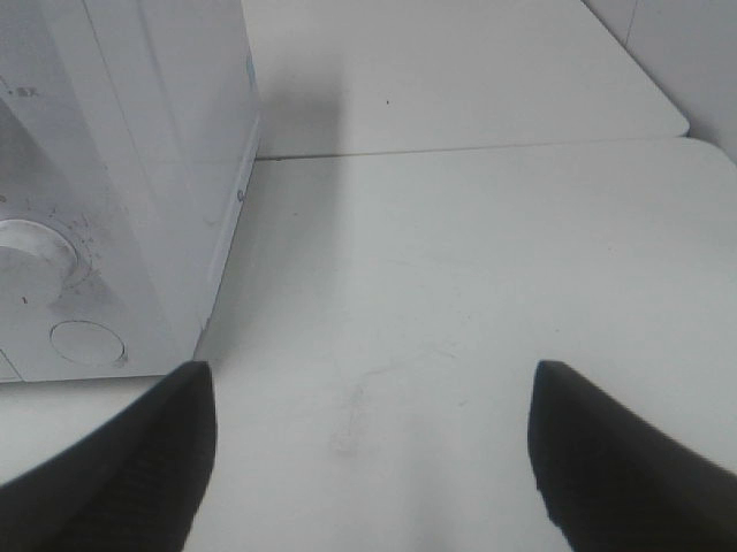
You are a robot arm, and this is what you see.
Q1. How far is pixel (327, 399) from me, looking through this camera, in centimeters? A rough figure will do.
A1. 32 cm

Q2. Give me the depth of pixel (289, 112). In centimeters, please. A rough figure will do.
A2. 58 cm

Q3. How much greater is the camera distance to pixel (388, 66) than to pixel (638, 431), in centimeters? A rough figure will do.
A3. 57 cm

Q4. Can you tell how far pixel (35, 345) is from the camera, in centimeters? A rough figure will do.
A4. 30 cm

Q5. What depth would a depth sensor at the camera report for pixel (424, 480), in centimeters? A rough figure will do.
A5. 28 cm

